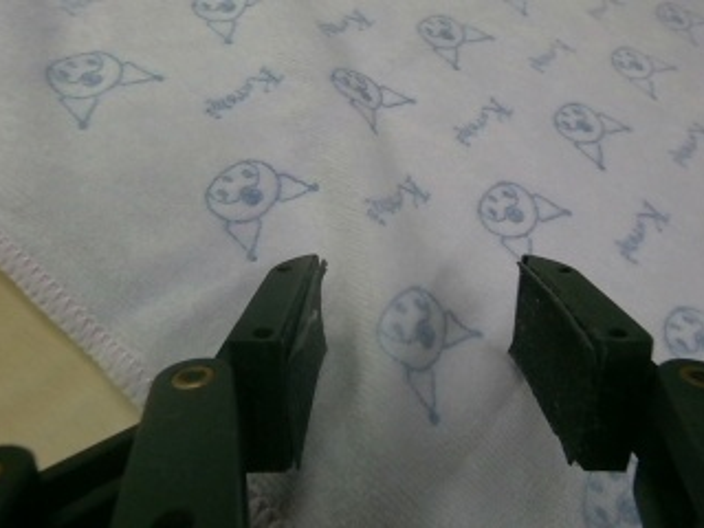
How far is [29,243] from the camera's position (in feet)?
0.368

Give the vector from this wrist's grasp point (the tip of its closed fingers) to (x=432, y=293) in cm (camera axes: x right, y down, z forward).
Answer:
(0.7, 0.1, 1.8)

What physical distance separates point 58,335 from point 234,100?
0.093 metres

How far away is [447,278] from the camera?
0.447 feet

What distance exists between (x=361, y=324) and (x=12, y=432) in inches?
3.20

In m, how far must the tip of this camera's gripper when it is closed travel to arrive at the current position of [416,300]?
0.012

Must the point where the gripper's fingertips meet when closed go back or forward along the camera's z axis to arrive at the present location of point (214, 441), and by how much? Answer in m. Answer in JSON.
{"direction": "back", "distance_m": 0.056}

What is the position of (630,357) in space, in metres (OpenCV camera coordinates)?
(0.041, 0.014, 0.069)

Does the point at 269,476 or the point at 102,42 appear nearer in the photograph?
the point at 269,476

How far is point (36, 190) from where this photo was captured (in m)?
0.124

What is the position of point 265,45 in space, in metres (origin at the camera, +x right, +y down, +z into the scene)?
(-0.033, -0.083, 0.182)

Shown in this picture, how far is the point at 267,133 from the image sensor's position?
0.160 meters

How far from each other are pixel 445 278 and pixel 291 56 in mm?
106

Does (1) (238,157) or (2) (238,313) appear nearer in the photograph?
(2) (238,313)

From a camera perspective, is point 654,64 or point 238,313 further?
point 654,64

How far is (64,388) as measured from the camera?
0.114m

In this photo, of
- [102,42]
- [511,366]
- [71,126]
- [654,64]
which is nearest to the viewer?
[511,366]

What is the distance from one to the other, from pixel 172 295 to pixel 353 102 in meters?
0.100

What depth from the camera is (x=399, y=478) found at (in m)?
0.096

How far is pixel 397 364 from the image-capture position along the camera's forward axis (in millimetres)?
110

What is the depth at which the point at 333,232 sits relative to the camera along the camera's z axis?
0.136m

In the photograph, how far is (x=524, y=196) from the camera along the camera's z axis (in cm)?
16.8

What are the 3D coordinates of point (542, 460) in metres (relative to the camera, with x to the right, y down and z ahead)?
(0.043, 0.045, 0.106)

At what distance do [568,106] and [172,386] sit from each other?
0.630ft

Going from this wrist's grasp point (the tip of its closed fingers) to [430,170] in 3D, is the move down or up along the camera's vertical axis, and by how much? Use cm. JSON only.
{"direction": "up", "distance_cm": 4.0}

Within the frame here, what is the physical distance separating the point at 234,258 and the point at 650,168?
0.548ft

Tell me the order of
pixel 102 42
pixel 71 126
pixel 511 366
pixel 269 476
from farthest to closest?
pixel 102 42
pixel 71 126
pixel 511 366
pixel 269 476
